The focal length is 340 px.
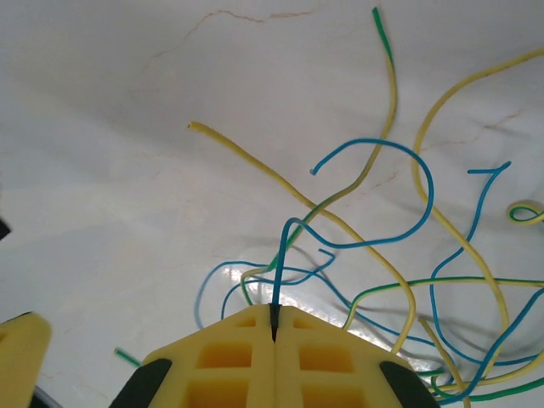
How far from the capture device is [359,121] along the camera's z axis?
0.193 metres

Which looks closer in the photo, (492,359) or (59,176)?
(492,359)

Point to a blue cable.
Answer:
[280,263]

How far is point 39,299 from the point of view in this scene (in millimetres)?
342

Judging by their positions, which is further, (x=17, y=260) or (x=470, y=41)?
(x=17, y=260)

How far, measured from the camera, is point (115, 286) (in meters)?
0.294

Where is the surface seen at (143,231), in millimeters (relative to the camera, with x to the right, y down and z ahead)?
(-104, 23, 271)

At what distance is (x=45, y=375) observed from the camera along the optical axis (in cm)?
36.0

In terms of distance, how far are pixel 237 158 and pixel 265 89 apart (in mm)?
49

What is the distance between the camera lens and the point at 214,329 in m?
0.076

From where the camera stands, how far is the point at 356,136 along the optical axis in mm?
195

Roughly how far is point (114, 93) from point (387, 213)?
222 mm

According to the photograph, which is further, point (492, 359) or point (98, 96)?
point (98, 96)

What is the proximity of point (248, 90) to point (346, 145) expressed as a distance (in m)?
0.073

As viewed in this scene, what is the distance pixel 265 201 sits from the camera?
224 millimetres

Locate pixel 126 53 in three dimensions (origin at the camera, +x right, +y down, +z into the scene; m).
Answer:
(-0.109, -0.113, 0.250)

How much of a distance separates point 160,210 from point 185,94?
0.295 feet

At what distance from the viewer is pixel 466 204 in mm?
179
